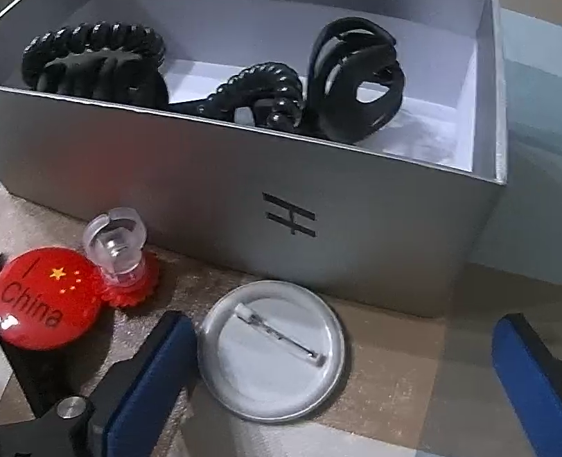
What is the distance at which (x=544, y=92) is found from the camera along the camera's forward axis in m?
0.17

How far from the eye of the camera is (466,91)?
0.14 m

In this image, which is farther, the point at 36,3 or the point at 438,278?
the point at 36,3

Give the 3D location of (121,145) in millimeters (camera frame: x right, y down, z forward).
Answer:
(-40, -19, 99)

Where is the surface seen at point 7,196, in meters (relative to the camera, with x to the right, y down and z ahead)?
(-0.125, -0.012, 0.165)

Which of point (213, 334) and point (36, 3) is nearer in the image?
point (213, 334)

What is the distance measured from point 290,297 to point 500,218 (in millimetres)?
80

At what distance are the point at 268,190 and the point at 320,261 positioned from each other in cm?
2.9

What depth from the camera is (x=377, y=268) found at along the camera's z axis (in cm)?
10.6

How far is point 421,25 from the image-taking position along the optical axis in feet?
0.46

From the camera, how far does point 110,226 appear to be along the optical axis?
4.69 inches

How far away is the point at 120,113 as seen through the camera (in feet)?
0.29

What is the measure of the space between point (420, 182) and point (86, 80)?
102 mm

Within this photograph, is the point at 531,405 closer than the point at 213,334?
Yes

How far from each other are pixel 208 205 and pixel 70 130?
0.141ft

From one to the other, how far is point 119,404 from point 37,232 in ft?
0.35

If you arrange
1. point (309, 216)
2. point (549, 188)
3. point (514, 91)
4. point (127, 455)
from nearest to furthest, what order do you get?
point (127, 455)
point (309, 216)
point (549, 188)
point (514, 91)

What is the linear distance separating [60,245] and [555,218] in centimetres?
18.7

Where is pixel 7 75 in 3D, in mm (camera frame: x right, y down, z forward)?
(-118, -60, 145)

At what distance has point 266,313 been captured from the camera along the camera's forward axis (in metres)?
0.12

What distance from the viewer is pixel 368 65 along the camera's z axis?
0.12 metres

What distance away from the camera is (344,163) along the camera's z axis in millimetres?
79

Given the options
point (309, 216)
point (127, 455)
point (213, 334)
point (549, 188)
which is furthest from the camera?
point (549, 188)
